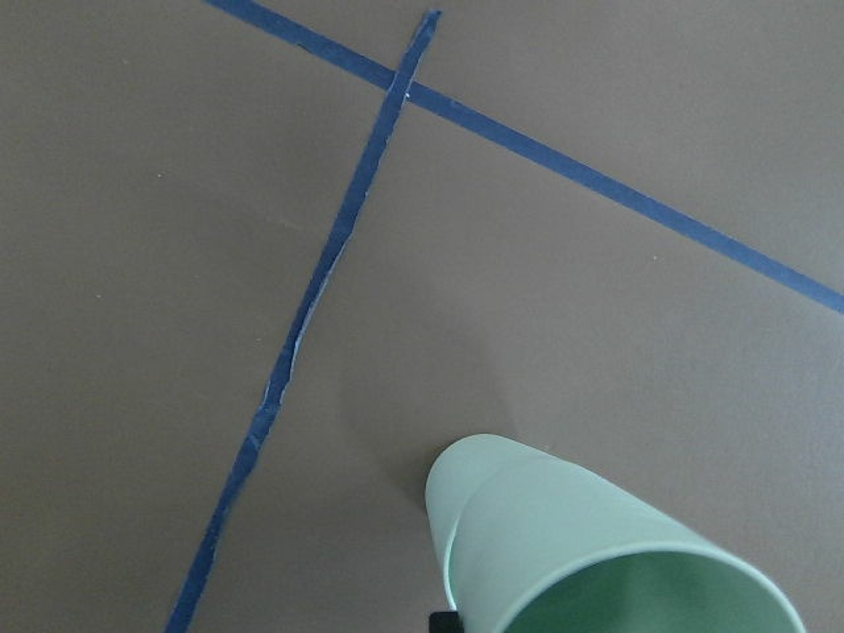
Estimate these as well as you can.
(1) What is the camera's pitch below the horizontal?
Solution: about 78 deg
